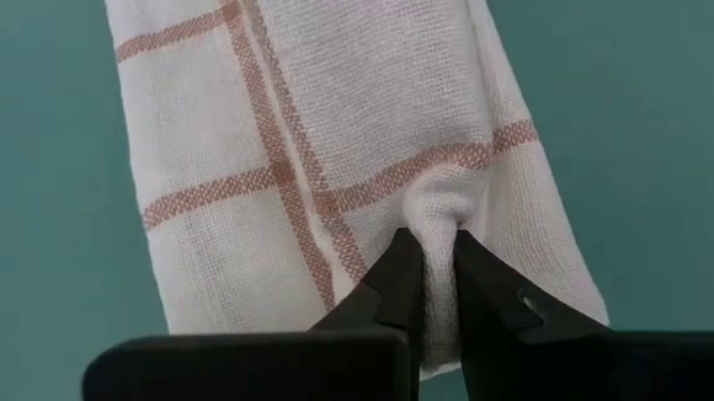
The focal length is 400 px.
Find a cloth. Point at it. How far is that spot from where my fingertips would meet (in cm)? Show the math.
Where the fingertips would meet: pixel (434, 253), depth ~ 11.0 cm
Cloth: pixel (329, 123), depth ~ 11.1 cm
Forward = object depth - fingertip depth = 11.1 - 11.0 = 0.1 cm
Right of the fingertips ~ -2.9 cm
Down from the fingertips ~ -3.6 cm
Distance = sqrt(forward**2 + right**2 + down**2) = sqrt(0.1**2 + (-2.9)**2 + (-3.6)**2) = 4.6 cm
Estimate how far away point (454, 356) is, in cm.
9.2
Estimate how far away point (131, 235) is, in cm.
13.9
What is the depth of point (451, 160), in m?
0.107
